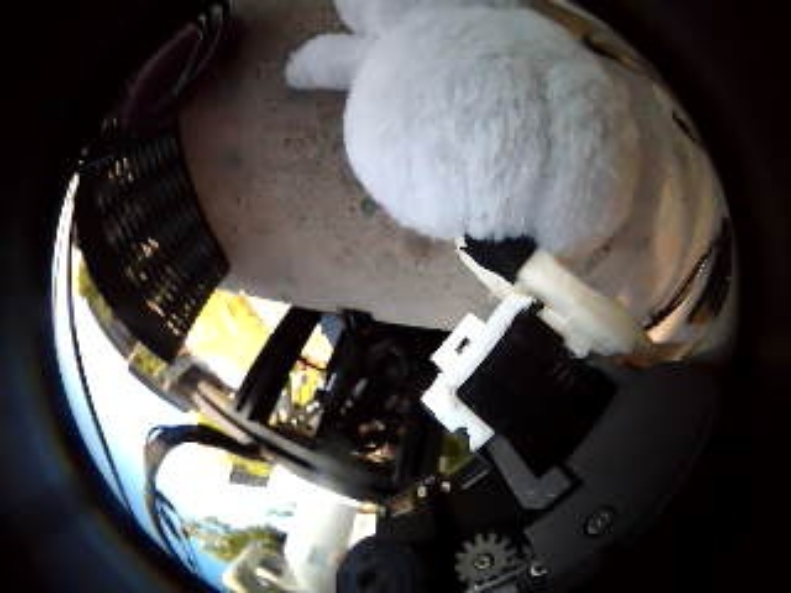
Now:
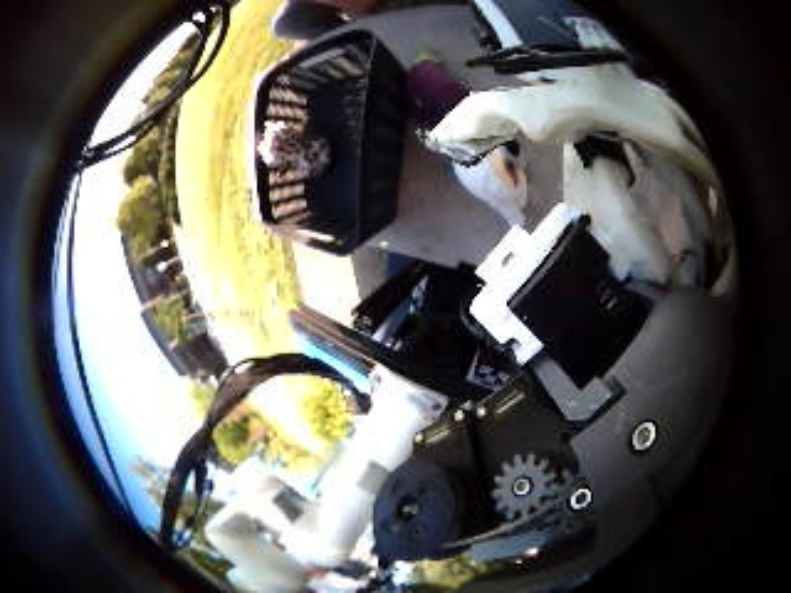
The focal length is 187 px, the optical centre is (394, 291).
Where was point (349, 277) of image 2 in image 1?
hidden
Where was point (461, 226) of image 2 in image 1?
[306, 256]
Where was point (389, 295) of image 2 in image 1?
[269, 365]
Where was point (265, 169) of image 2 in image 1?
out of view
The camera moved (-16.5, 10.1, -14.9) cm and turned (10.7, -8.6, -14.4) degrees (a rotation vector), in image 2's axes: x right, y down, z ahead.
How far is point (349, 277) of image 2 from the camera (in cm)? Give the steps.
Match in image 1: hidden, so can't triangulate
Depth by eye ≈ 130.0 cm
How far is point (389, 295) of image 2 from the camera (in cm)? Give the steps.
Match in image 1: (269, 365)
Lens distortion: too large to triangulate
Depth by eye ≈ 38.9 cm
